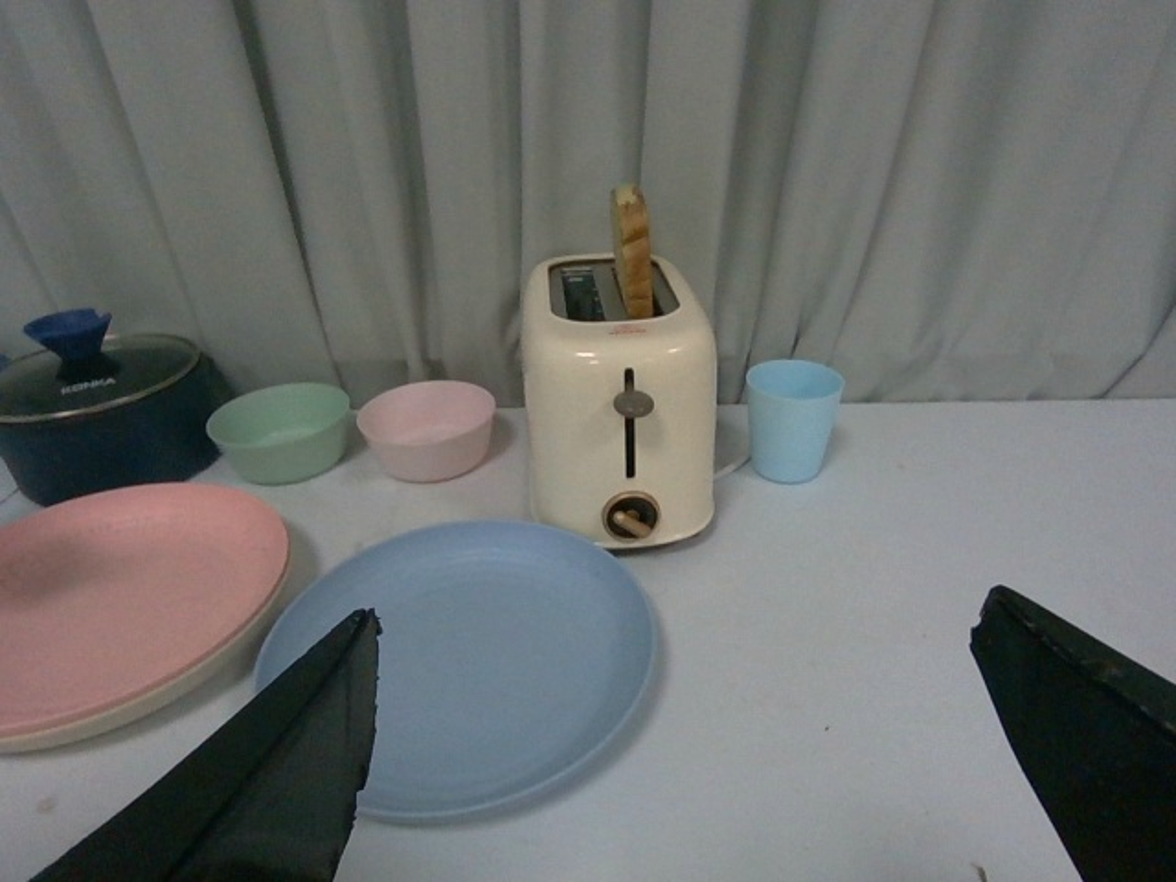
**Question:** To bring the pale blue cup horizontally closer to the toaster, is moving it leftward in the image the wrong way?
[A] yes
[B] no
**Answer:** B

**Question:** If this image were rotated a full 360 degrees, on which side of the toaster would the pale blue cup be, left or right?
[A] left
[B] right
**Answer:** B

